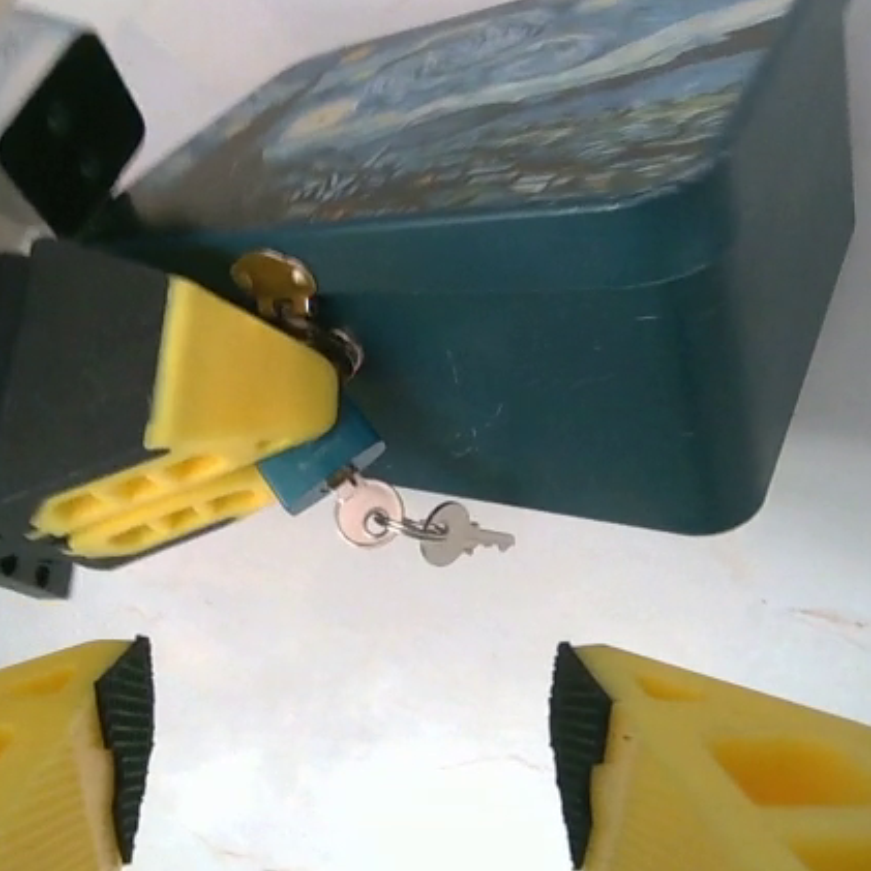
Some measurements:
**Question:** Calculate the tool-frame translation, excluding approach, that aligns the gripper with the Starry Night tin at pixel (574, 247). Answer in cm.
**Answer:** 3.4 cm right, 3.6 cm up.

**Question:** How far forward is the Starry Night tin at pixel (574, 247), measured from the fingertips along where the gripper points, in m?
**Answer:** 0.052 m.

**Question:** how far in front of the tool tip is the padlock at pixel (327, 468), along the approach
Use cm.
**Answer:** 7.1 cm.

